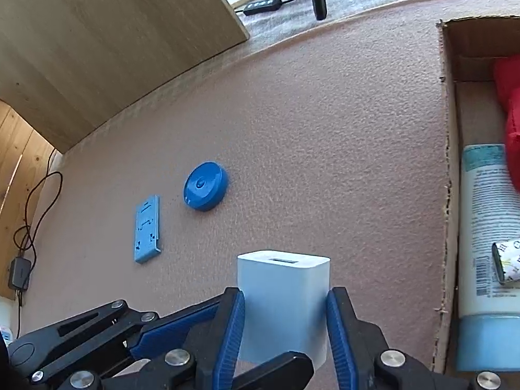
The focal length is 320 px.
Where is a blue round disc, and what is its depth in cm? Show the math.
Location: (206, 185)
Edge pixels: (193, 209), (218, 164)
Span in pixels = sqrt((218 - 193)**2 + (209 - 164)**2) = 51 px
Physical span ~ 5.0 cm
Depth = focal length * physical span / span in pixels = 320 * 5.0 / 51 = 31.4 cm
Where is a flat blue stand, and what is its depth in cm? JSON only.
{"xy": [148, 229], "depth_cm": 33.9}
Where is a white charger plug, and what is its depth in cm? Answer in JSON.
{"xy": [282, 300], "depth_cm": 11.9}
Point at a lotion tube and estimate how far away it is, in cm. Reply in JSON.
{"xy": [492, 248], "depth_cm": 14.1}
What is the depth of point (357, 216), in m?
0.23
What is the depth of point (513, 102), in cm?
15.5
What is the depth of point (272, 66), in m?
0.35
